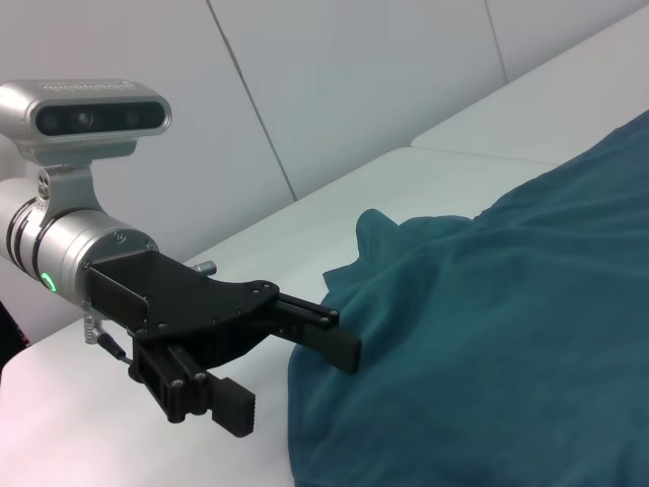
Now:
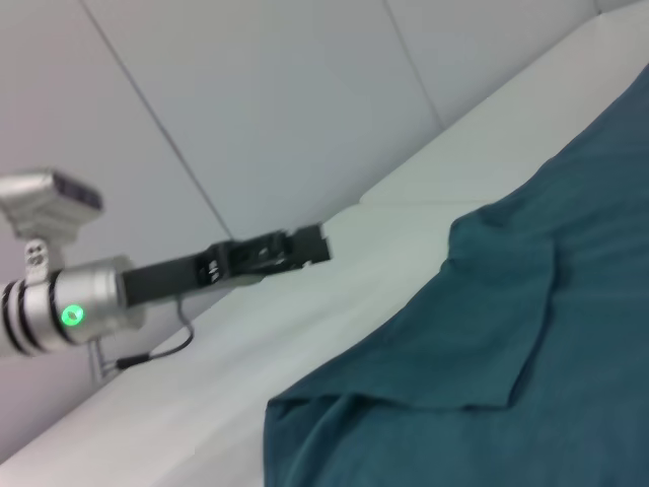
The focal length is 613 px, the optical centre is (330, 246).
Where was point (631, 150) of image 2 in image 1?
out of view
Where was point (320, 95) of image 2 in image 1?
[389, 29]
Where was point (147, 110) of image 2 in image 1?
[214, 20]
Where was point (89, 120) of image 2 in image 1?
[157, 22]
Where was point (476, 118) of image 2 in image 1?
[544, 74]
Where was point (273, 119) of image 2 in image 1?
[337, 47]
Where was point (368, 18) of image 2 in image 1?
out of view
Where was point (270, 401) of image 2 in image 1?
hidden
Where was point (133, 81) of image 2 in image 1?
out of view
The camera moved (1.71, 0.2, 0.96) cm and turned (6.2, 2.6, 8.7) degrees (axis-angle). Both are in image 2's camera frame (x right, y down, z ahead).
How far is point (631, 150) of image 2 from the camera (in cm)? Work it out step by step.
Match in image 1: out of view, so can't triangulate
Depth ≈ 56.6 cm
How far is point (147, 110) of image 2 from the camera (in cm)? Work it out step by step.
Match in image 1: (214, 20)
Lens distortion: small
With the camera's turn undone = (214, 20) rotated by (-6.2, -2.6, -8.7) degrees = (162, 112)
Parallax in x = 162 − 147 = 15 px
Pixels from centre = 162 − 330 = -168 px
Depth = (focal length × move right − pixels from centre × move ahead) ÷ parallax = (613 × 1.71 − (-168) × 0.96) ÷ 15 = (1048.23 − (-161.28)) ÷ 15 = 1209.51 ÷ 15 = 80.6 cm
